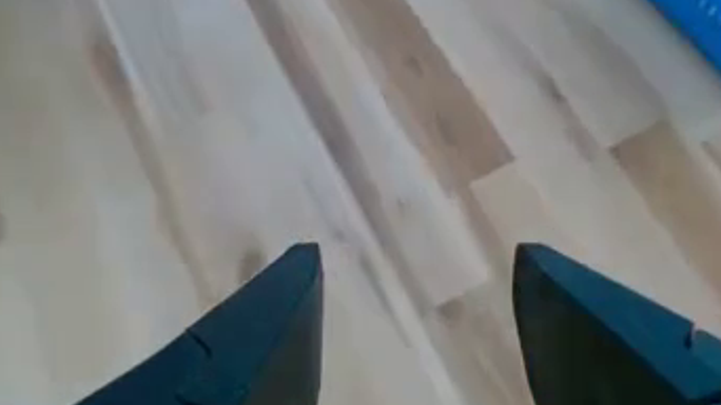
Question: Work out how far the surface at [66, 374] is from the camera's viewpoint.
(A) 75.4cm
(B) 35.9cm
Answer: (B) 35.9cm

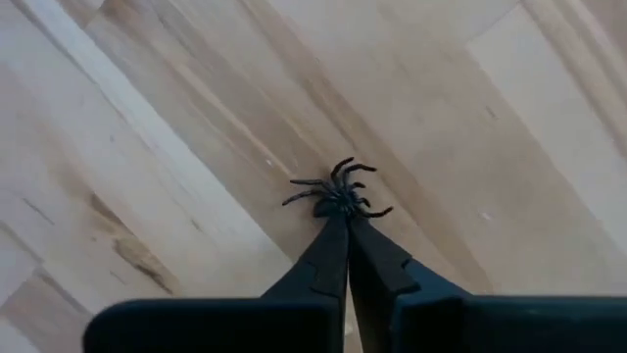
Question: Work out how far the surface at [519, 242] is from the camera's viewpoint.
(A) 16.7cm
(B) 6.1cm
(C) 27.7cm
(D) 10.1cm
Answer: (D) 10.1cm

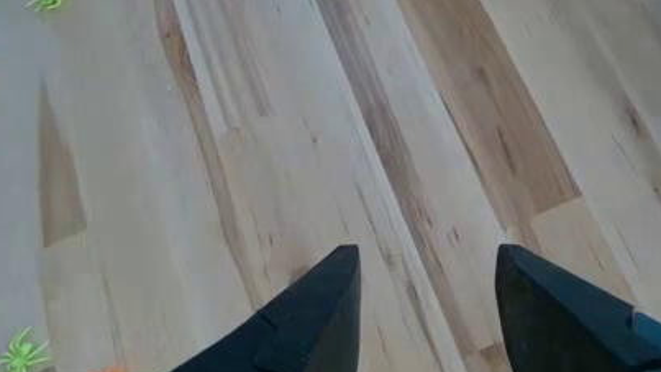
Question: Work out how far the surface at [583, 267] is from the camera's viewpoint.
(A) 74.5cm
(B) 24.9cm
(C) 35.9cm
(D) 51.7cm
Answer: (B) 24.9cm

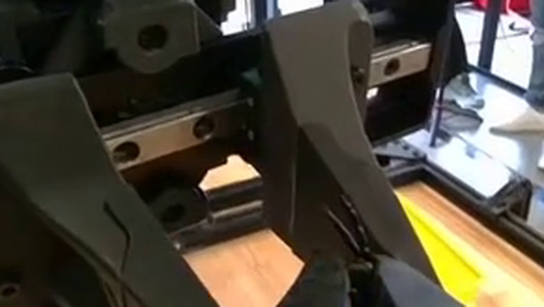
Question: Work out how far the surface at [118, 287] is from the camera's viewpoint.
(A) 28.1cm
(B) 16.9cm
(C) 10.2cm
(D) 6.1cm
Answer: (C) 10.2cm

